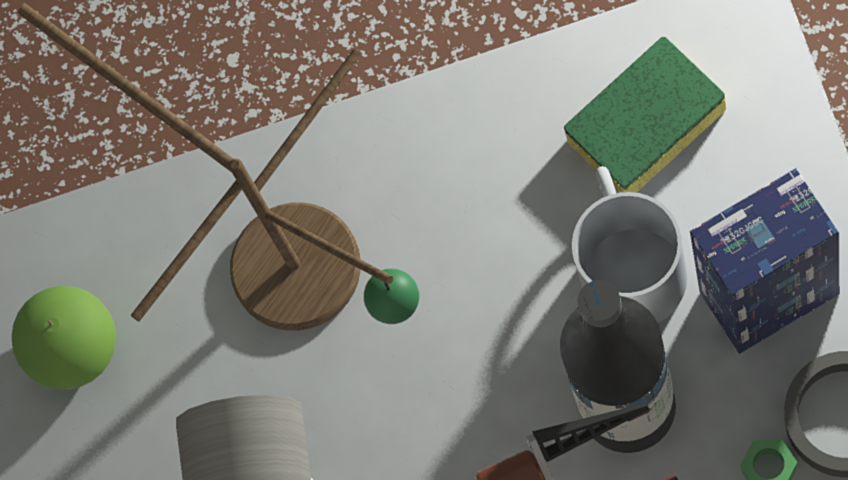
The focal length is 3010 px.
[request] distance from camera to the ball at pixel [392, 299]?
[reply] Around 2.3 meters
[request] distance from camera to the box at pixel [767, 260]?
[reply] Around 2.3 meters
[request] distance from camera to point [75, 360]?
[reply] Around 2.4 meters
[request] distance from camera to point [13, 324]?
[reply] Around 2.4 meters
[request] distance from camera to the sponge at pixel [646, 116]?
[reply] Around 2.4 meters
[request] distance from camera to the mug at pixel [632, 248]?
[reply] Around 2.4 meters
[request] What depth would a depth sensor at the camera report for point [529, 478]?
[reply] Around 2.1 meters
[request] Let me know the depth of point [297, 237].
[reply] Around 2.5 meters
